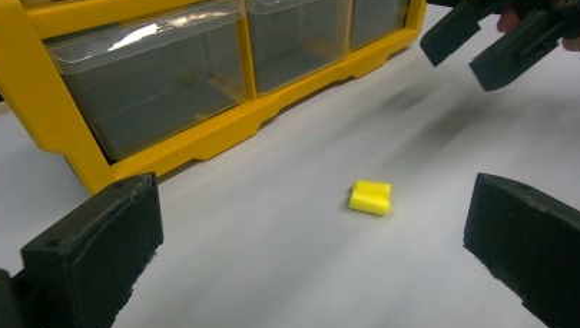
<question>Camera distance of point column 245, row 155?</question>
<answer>approx. 247mm</answer>
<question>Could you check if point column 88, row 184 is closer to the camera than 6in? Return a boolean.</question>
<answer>false</answer>
